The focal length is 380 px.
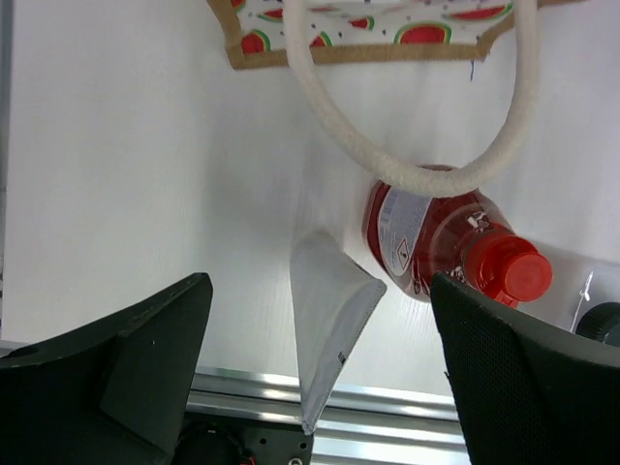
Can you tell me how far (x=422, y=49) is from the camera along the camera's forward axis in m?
0.322

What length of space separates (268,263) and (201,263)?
62 mm

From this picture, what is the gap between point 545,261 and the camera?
0.497 ft

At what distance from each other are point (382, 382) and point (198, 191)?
10.06 inches

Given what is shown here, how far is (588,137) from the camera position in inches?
13.66

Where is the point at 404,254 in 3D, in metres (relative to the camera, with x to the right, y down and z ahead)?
(0.056, 0.013, 0.238)

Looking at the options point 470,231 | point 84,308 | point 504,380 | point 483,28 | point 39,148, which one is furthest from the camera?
point 84,308

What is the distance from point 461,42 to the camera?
1.046 feet

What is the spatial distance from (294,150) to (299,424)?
266mm

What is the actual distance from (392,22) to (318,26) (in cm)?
5.9

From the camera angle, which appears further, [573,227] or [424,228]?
[573,227]

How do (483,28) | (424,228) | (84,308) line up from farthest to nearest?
(84,308) → (483,28) → (424,228)

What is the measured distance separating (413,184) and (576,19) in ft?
1.021

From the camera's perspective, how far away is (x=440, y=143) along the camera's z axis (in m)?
0.342

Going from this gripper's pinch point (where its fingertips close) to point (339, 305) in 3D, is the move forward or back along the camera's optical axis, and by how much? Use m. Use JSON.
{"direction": "forward", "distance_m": 0.032}

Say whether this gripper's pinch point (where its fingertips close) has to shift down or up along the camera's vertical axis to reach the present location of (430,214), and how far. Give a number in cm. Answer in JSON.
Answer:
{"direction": "up", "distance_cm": 3.0}

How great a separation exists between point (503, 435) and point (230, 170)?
294 millimetres

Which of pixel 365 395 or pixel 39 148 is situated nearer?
pixel 39 148

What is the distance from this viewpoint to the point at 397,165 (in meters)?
0.151

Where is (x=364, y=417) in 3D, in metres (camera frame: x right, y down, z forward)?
(0.050, 0.186, 0.380)

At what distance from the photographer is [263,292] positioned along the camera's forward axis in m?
0.355

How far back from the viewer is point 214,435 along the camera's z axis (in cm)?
36.1

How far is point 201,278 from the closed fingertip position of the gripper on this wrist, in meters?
0.044

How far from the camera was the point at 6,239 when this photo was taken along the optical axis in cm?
33.7

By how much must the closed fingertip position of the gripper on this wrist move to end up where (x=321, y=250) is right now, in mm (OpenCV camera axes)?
(4, -6, 132)

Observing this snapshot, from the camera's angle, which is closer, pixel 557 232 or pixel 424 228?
pixel 424 228

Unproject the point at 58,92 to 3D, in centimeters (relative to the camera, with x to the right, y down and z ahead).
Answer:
(-21.8, -12.0, 31.9)
